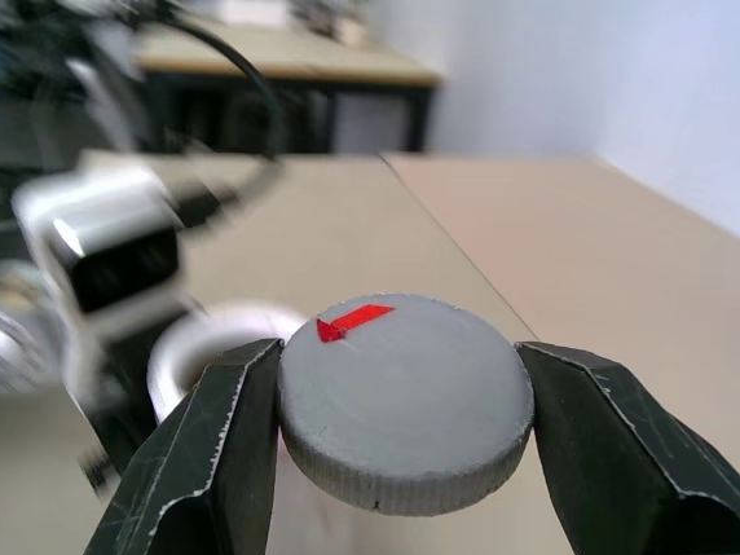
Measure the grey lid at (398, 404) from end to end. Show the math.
Real span ≈ 4.5 cm
Opposite edges: (280, 404), (533, 404)
Span in pixels = 533 - 280 = 253 px
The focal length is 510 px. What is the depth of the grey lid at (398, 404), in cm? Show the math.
Distance = focal length × real span / span in pixels = 510 × 4.5 / 253 = 9.1 cm
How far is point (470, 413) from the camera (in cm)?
8.8
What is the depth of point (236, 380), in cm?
7.9
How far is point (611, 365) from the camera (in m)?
0.08
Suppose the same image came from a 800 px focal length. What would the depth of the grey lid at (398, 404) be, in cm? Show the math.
Distance = focal length × real span / span in pixels = 800 × 4.5 / 253 = 14.2 cm
